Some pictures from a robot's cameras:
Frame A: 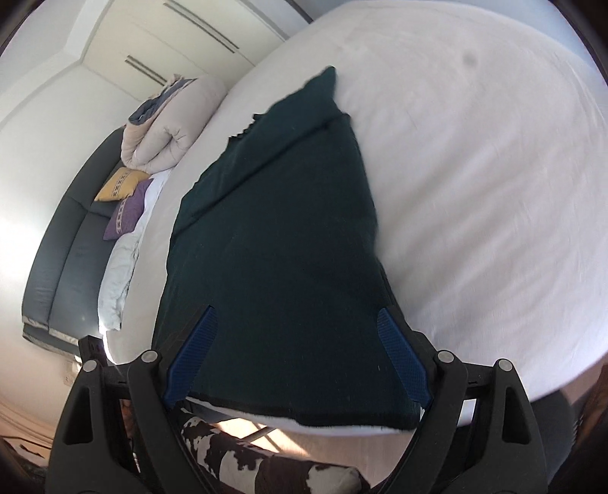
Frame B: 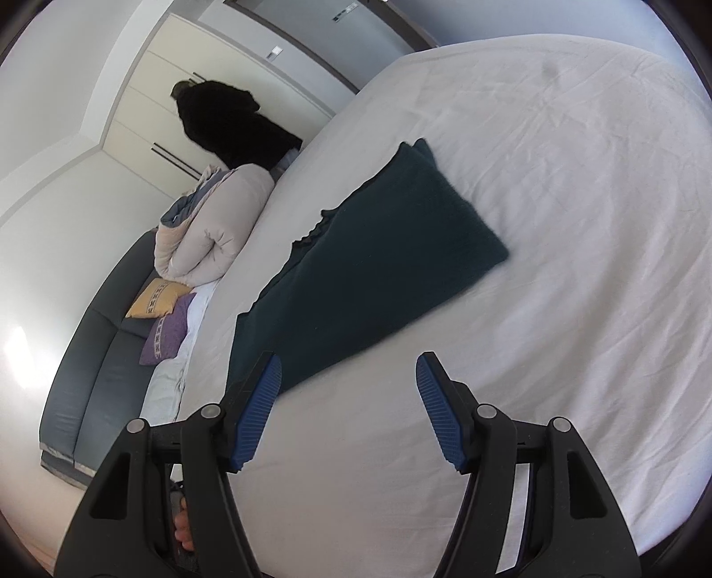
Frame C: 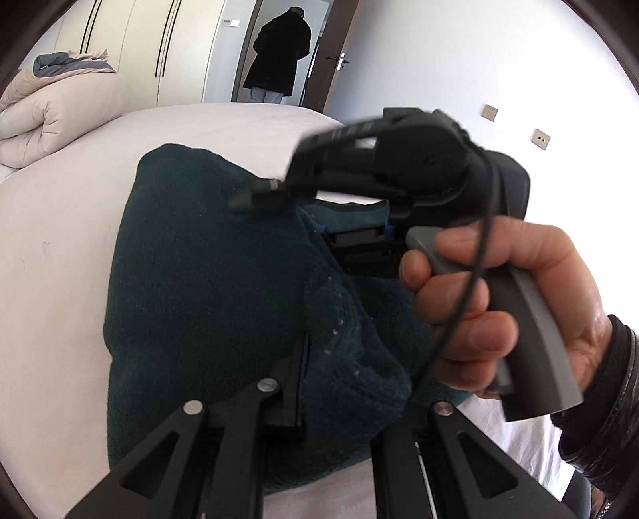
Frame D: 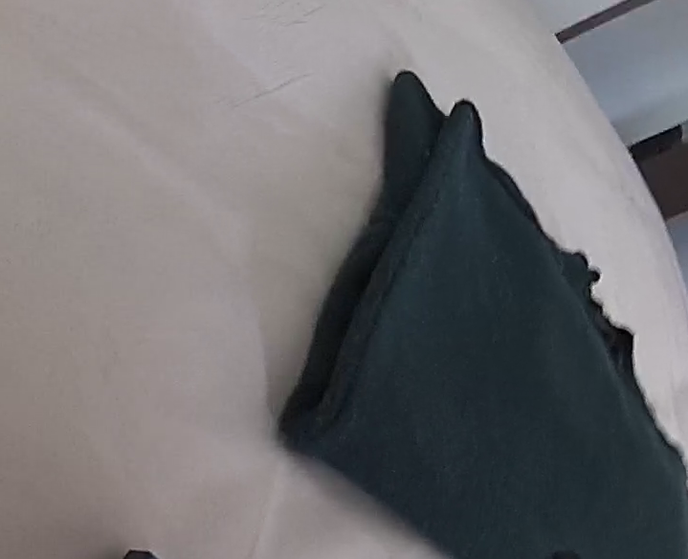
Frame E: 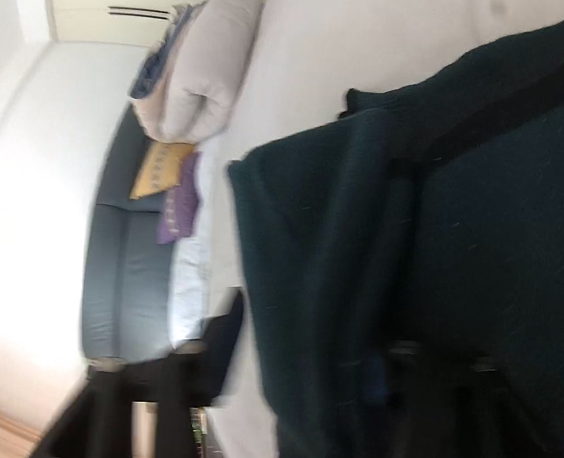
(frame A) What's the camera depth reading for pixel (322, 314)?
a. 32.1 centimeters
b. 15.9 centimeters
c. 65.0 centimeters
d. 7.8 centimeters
b
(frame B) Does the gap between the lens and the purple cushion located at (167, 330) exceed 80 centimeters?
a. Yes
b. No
a
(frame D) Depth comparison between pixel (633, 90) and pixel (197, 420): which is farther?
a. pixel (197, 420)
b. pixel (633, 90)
b
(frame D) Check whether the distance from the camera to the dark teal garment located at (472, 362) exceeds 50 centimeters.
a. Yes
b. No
b
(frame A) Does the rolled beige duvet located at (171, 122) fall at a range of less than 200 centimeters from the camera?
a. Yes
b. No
a
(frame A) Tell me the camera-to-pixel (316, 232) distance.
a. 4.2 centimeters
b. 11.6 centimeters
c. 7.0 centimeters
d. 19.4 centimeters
d
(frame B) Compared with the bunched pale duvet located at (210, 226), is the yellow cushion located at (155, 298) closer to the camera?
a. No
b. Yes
a
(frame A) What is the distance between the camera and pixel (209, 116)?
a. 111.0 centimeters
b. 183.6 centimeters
a
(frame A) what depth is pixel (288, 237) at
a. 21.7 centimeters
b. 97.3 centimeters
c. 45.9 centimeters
a
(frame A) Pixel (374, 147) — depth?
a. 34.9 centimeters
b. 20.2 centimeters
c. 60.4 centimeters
b
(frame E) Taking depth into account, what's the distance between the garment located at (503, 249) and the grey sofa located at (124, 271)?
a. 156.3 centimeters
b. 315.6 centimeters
a
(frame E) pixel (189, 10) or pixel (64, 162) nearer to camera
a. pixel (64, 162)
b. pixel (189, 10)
b
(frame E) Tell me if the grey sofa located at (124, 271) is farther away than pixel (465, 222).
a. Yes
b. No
a
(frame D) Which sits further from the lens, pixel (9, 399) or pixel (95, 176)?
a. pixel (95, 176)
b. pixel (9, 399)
a
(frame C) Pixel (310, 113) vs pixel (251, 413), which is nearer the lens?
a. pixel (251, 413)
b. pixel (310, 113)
a
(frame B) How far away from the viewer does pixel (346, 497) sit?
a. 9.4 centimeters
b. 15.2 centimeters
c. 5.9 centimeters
b
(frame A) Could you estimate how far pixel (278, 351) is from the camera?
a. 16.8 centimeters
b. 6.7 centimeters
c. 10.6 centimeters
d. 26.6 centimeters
a
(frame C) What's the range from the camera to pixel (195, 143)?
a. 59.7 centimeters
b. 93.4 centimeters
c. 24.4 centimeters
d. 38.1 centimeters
d
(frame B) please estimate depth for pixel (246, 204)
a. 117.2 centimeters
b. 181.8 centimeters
a
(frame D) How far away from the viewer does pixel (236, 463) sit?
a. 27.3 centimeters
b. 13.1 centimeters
b
